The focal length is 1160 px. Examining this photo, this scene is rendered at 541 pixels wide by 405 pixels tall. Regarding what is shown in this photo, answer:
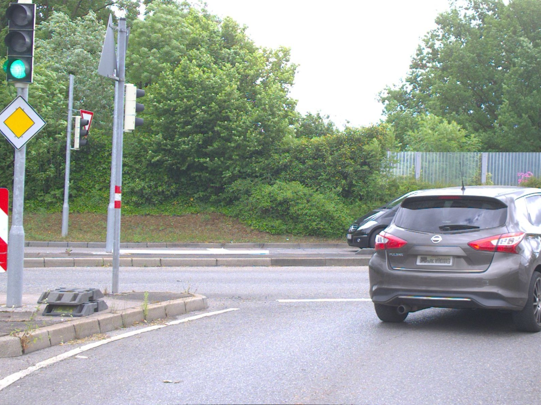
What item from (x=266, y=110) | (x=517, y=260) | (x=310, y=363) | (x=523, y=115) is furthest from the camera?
(x=523, y=115)

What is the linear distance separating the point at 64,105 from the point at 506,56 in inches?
1235

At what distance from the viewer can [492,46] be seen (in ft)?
204

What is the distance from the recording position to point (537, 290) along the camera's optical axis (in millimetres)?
11596

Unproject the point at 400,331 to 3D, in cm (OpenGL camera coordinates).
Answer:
(137, -136, -1228)

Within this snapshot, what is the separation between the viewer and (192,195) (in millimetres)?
33184

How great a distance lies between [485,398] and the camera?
8548 mm

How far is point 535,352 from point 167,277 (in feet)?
28.2

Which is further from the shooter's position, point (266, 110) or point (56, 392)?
point (266, 110)

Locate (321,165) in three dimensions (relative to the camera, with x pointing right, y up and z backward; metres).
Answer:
(1.43, 1.04, -32.45)

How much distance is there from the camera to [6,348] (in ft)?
31.7

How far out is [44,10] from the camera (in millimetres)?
41558

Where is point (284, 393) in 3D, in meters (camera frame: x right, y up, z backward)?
(0.10, -1.40, -8.52)

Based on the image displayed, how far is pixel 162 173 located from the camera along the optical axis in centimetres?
3311

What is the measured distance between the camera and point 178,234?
102 feet

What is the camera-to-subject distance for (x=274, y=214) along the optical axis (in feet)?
105

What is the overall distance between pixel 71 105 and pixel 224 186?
4923mm

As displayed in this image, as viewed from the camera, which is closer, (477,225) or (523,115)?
(477,225)

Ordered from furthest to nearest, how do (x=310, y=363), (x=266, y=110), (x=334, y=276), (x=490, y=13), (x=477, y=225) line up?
(x=490, y=13) → (x=266, y=110) → (x=334, y=276) → (x=477, y=225) → (x=310, y=363)

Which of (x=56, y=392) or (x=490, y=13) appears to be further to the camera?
(x=490, y=13)

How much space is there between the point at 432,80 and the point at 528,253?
58.7m

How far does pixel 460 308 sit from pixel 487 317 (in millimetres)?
630

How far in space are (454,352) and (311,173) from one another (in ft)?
71.7
